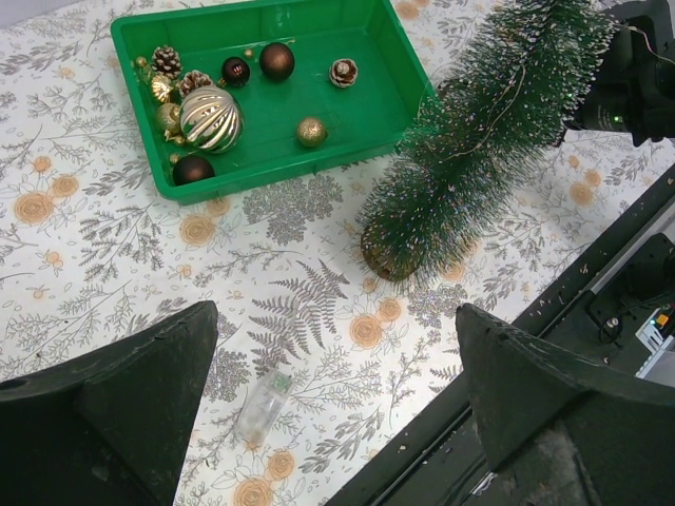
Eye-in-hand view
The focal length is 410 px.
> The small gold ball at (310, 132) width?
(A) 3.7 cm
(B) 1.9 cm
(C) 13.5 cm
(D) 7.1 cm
A
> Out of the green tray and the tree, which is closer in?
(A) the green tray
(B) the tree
B
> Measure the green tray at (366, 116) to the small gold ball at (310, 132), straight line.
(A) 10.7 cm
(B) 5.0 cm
A
